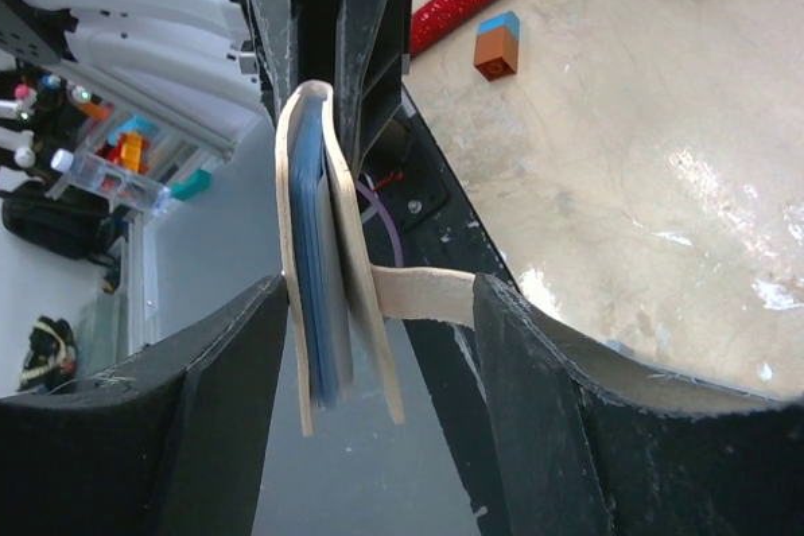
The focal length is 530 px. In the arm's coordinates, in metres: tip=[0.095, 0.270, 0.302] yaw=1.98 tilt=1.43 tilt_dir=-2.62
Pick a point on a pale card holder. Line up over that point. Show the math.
Pale card holder: at (338, 290)
Spot straight below the gripper: (407, 298)
Gap right in the picture ≈ -0.012 m
Gap up in the picture ≈ 0.001 m
Picture right, in the arm's axes = (cos(yaw), sin(yaw)) = (cos(1.98), sin(1.98)) = (-0.398, 0.917)
Picture up, in the arm's axes = (-sin(yaw), cos(yaw)) = (-0.917, -0.398)
Move = gap right * picture right + gap up * picture up = -0.012 * (-0.398, 0.917) + 0.001 * (-0.917, -0.398) = (0.004, -0.011) m
New position = tip + move = (0.095, 0.270) + (0.004, -0.011) = (0.099, 0.259) m
Distance to move = sqrt(0.004^2 + (-0.011)^2) = 0.012 m
Lined up already (within 0.02 m)? 0.012 < 0.02, so yes
